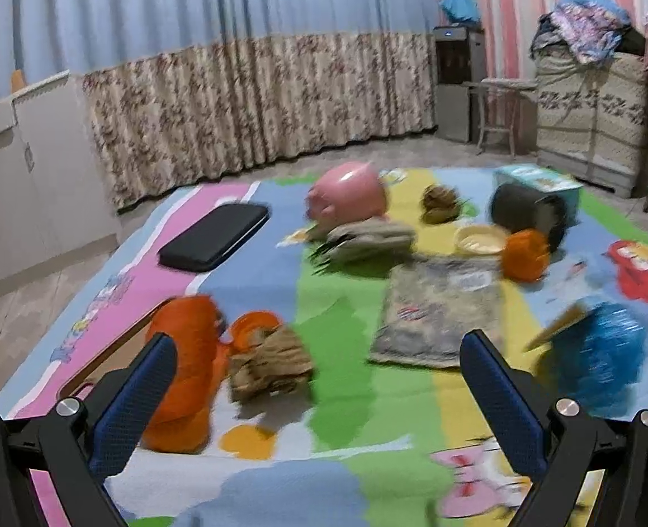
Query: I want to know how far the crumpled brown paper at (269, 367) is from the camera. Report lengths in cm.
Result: 18.4
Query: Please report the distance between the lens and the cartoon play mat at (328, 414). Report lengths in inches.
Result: 7.6
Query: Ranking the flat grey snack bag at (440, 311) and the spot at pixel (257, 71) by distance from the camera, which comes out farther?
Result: spot at pixel (257, 71)
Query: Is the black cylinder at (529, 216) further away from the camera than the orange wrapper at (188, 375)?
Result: yes
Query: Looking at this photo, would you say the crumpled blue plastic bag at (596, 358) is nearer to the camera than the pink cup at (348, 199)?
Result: yes
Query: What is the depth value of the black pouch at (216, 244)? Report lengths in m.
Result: 0.368
